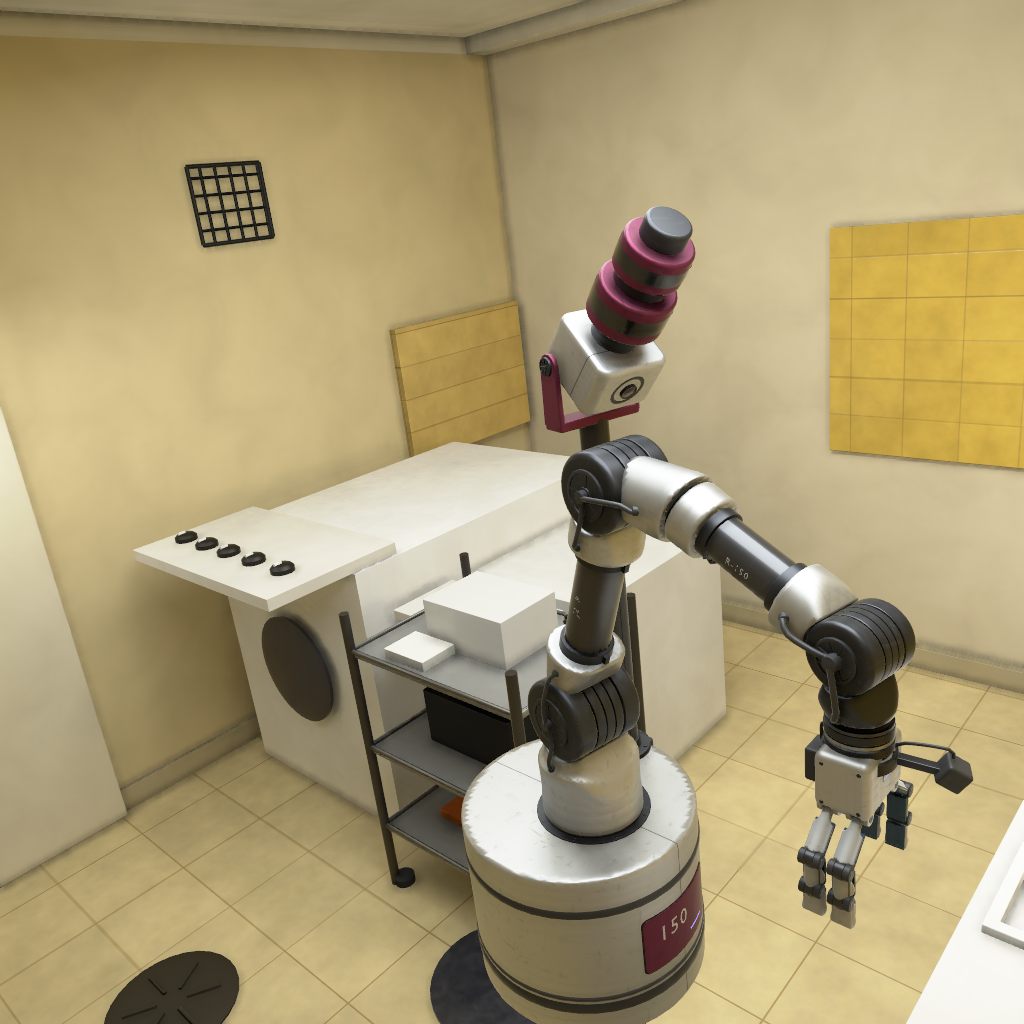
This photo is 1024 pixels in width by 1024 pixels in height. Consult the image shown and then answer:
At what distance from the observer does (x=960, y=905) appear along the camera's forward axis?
8.100 ft

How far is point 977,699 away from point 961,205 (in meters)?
1.80

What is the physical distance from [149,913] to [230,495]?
149.2cm

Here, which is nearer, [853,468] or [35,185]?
[35,185]

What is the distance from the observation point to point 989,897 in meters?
1.34

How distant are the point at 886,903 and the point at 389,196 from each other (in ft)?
10.56

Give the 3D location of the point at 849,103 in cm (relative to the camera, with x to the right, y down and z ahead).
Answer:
(119.4, -144.5, 315.5)

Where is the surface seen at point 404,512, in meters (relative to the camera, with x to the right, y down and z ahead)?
(-0.389, 0.002, 3.228)

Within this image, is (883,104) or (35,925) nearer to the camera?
(35,925)

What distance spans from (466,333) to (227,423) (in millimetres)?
1297

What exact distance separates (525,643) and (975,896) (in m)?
1.25

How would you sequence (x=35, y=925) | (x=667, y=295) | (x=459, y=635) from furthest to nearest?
(x=35, y=925) → (x=459, y=635) → (x=667, y=295)

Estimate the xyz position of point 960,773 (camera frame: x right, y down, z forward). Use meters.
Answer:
(0.399, 0.233, 0.793)

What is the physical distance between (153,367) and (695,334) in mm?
2201

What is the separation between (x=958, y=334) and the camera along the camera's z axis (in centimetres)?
313.9

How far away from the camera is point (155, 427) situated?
10.582ft

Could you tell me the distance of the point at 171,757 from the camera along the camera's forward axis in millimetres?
3458

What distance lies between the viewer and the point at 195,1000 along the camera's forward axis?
2453mm

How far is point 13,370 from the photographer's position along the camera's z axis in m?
2.85

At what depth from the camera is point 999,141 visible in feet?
9.48

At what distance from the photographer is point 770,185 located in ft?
11.28

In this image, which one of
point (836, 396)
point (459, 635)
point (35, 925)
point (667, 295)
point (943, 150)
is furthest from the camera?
point (836, 396)

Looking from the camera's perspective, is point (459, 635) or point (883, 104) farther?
point (883, 104)
